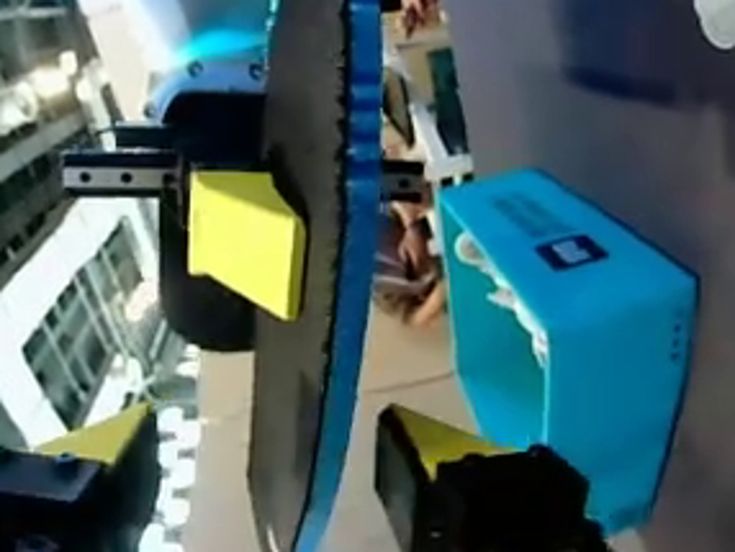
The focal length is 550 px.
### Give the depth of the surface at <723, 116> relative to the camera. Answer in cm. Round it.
About 30 centimeters.

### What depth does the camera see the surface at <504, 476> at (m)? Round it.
About 0.09 meters.

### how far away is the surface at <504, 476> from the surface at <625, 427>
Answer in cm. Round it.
About 41 centimeters.

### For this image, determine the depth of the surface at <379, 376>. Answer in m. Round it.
About 2.57 meters.

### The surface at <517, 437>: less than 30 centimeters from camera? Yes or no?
No.

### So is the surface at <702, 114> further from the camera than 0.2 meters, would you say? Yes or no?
Yes.

